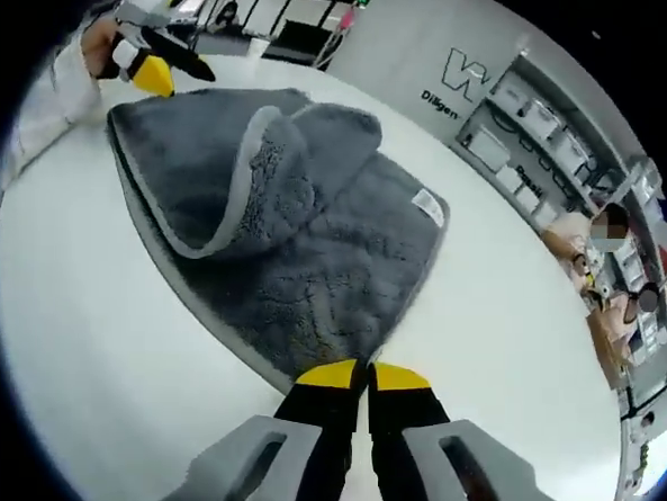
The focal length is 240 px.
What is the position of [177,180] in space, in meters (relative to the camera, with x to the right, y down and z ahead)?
(-0.112, -0.049, 0.137)

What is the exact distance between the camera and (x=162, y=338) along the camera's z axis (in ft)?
0.28

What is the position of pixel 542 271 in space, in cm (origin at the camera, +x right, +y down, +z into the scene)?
(54.6, 5.5, 44.6)

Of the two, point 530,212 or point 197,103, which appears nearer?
point 197,103

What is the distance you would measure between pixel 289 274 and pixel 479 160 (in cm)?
227.0

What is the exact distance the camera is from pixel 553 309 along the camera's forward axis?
0.33m

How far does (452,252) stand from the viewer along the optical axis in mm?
249

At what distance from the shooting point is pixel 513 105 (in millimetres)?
1308

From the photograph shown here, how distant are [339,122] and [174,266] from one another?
28.3 cm

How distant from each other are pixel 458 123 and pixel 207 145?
262.7 centimetres

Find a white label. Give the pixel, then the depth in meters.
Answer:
(430, 208), 0.275 meters

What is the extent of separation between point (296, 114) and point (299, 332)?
27.9 centimetres

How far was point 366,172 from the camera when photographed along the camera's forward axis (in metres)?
0.27

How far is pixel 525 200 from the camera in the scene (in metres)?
1.68

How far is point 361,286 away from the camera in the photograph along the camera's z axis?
0.15 m

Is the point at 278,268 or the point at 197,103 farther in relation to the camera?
the point at 197,103

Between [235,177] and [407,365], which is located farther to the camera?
[407,365]

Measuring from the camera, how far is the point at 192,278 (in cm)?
11.0
